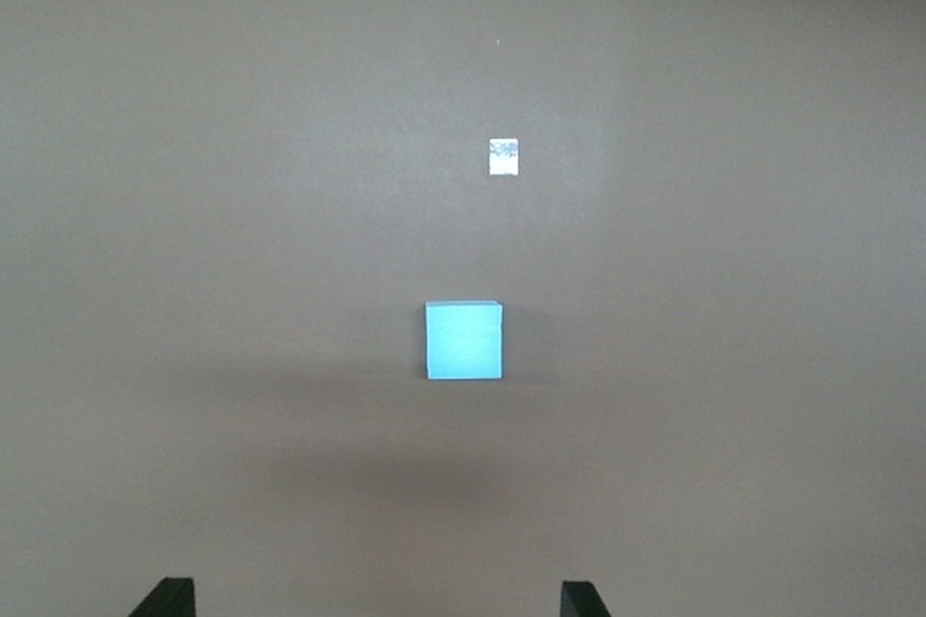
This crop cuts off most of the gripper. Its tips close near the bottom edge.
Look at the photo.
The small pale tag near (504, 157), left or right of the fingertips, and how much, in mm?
83 millimeters to the right
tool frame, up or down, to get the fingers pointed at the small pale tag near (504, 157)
up
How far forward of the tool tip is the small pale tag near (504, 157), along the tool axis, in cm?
39.0 centimeters
